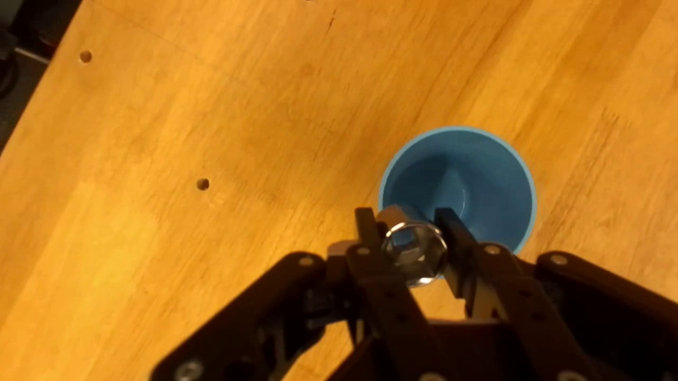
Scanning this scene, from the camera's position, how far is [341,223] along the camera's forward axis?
286 millimetres

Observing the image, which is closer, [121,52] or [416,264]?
[416,264]

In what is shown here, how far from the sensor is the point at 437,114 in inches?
11.11

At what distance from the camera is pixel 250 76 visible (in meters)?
0.29

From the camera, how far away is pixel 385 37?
0.28 m

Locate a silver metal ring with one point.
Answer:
(417, 262)

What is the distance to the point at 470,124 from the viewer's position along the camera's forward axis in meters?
0.28

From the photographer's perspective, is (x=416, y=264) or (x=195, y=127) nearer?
(x=416, y=264)

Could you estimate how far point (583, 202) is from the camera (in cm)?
27.5

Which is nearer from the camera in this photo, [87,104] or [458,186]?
[458,186]

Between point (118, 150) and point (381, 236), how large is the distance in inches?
9.64

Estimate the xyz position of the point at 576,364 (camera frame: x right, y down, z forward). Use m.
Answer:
(0.044, 0.032, 0.072)

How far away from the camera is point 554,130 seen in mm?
277

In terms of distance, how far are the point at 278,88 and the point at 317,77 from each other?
3.0cm

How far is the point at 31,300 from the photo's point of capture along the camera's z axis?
0.30 metres

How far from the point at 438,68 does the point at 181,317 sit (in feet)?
0.88

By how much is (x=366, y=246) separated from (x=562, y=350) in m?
0.06

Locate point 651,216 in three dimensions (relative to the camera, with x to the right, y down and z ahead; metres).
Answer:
(0.218, 0.017, 0.272)
